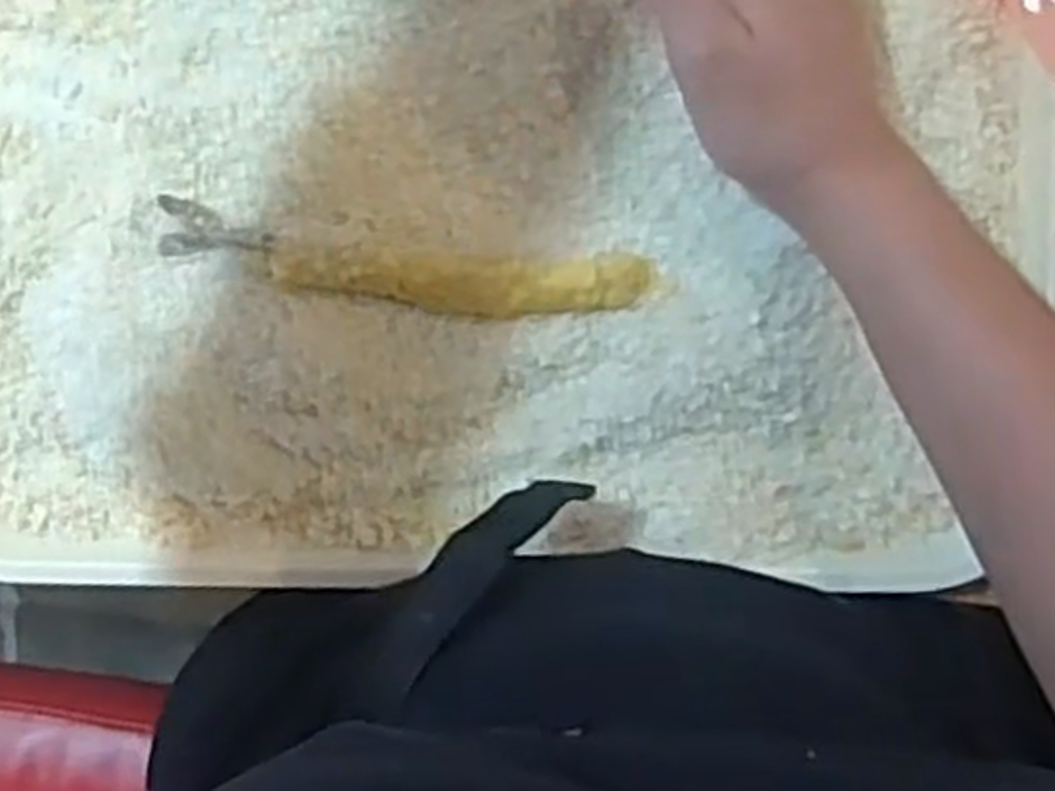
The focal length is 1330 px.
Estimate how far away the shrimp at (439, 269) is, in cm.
46.0
